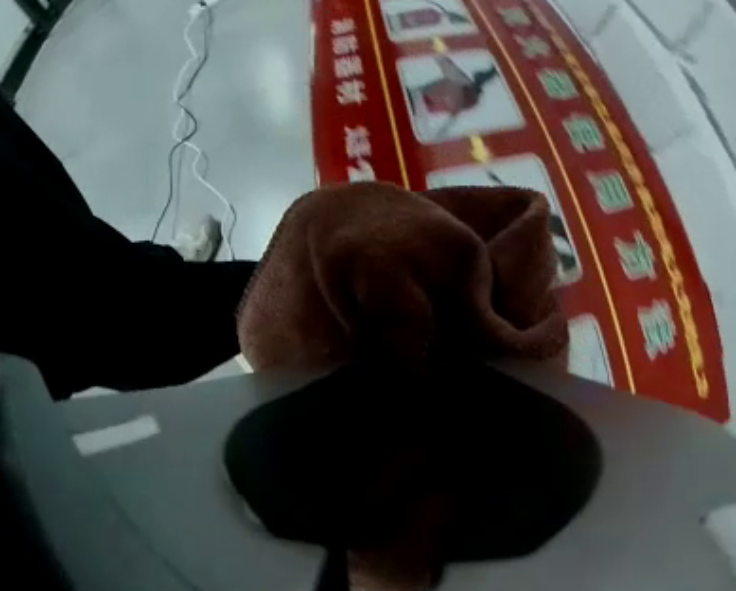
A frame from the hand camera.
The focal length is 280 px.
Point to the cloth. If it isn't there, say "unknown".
(x=398, y=277)

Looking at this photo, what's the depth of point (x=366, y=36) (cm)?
13.3 centimetres

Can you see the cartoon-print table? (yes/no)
No

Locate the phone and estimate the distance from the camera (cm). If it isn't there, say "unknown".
unknown

